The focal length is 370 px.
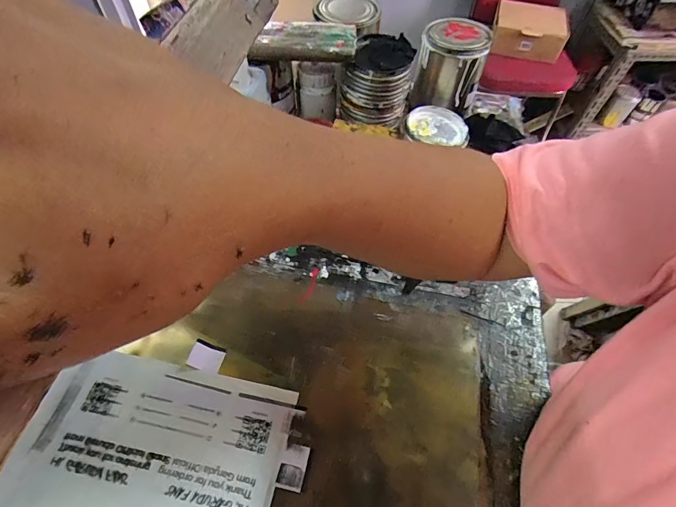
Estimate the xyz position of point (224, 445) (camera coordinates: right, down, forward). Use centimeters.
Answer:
(-12.0, 20.3, 39.2)

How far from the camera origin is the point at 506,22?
1.60m

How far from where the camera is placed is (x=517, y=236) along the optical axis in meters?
0.25

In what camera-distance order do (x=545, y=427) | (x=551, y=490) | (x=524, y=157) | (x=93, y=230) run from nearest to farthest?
(x=93, y=230) < (x=524, y=157) < (x=551, y=490) < (x=545, y=427)

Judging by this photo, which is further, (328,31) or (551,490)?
(328,31)

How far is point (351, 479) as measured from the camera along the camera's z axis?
60.5cm

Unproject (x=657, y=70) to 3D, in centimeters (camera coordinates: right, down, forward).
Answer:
(137.9, -78.9, 160.3)

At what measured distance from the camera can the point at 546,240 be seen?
0.791 ft

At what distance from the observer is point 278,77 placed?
54.3 centimetres

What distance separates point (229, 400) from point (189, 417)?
4.5 cm

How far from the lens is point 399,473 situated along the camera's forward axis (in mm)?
550

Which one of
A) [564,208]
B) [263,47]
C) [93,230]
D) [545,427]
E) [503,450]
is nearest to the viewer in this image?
[93,230]

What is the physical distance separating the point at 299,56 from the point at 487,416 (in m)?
0.52

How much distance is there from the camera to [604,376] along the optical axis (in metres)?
0.25

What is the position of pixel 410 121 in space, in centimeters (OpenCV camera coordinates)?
(11.7, -21.3, 60.0)

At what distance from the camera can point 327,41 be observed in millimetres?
520

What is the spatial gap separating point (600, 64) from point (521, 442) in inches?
72.77

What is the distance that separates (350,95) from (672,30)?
179.1 cm

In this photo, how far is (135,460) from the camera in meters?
0.38

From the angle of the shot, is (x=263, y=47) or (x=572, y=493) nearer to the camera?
(x=572, y=493)

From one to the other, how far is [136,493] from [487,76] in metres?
1.83

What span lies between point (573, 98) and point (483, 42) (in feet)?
5.13

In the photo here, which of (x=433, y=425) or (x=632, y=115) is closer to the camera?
(x=433, y=425)
